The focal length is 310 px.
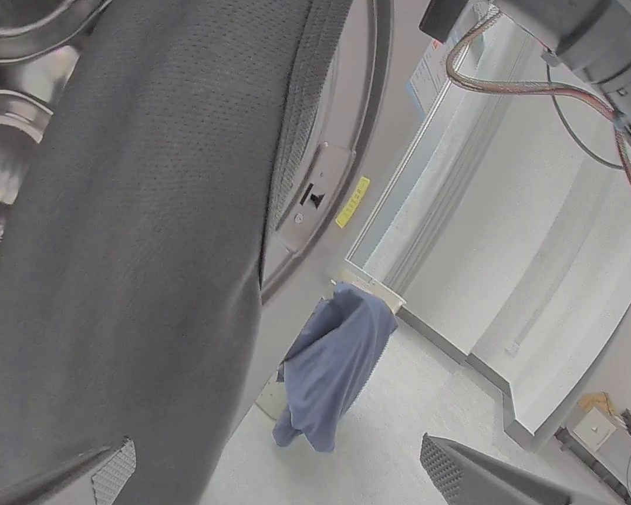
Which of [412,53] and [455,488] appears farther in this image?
[412,53]

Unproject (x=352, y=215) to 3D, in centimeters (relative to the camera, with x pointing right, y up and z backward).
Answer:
(3.8, 3.8, -31.3)

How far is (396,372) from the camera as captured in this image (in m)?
1.32

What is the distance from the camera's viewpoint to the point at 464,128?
1.71 m

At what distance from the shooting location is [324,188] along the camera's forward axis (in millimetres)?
273

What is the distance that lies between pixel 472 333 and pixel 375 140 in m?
2.22

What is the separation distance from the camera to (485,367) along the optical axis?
2.17m

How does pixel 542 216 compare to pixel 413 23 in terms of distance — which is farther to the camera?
pixel 542 216

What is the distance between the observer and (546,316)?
197.5 cm

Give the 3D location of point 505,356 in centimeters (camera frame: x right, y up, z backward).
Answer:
(149.7, -76.1, -211.6)

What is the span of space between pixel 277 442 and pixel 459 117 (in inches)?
75.90

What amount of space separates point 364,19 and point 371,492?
793 millimetres

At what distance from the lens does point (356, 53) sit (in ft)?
0.72

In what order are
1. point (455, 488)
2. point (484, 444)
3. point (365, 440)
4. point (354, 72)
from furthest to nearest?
point (484, 444) > point (365, 440) > point (354, 72) > point (455, 488)

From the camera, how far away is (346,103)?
0.24 meters

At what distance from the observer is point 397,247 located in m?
1.84

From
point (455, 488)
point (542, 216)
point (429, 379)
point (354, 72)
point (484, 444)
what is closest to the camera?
point (455, 488)

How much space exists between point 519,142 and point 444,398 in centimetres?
190.4

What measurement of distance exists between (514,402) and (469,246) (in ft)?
3.66

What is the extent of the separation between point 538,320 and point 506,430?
1.02 m

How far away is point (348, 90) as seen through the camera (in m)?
0.24

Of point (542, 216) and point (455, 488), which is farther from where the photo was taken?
point (542, 216)

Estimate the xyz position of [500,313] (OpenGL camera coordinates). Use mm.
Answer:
(1431, -432, -2151)
